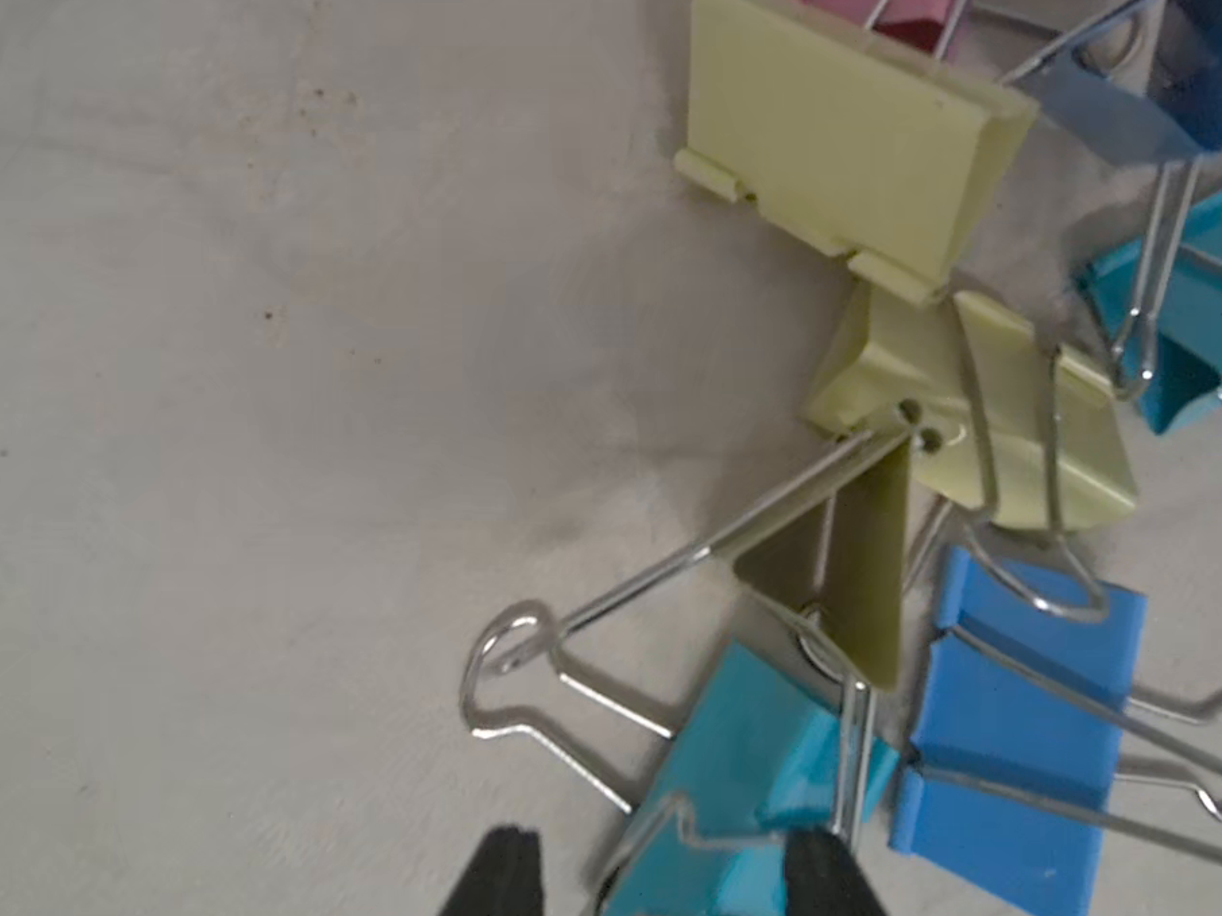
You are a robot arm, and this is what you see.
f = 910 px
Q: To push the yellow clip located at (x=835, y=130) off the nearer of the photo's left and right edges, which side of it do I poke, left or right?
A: left
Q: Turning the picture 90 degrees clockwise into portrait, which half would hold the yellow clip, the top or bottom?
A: bottom
